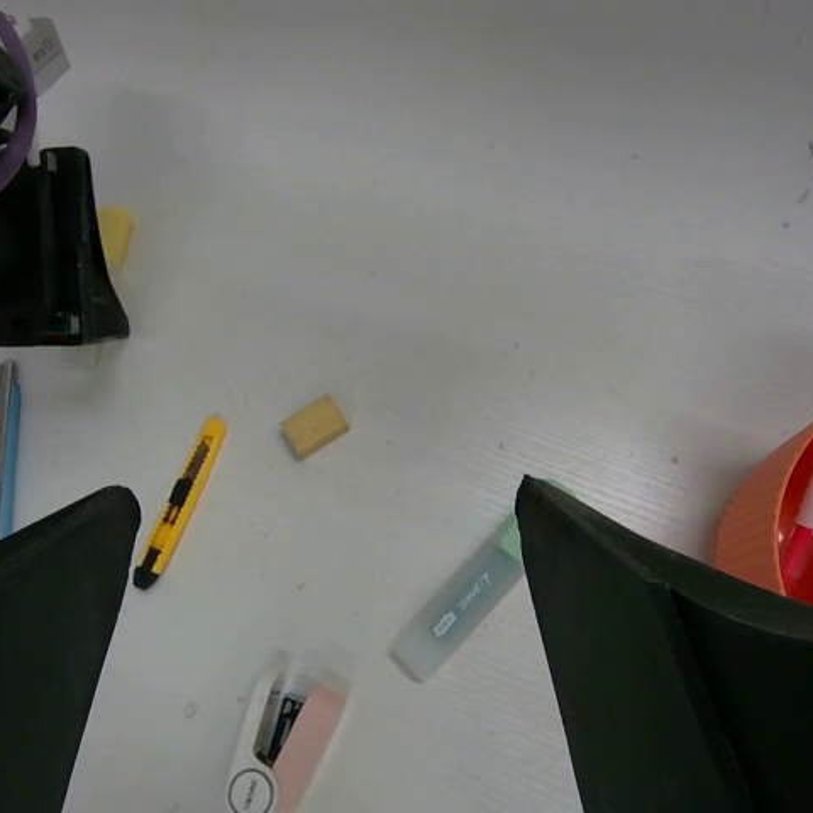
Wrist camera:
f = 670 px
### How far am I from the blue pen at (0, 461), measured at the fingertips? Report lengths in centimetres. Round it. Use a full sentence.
The distance separating the blue pen at (0, 461) from the fingertips is 33 cm.

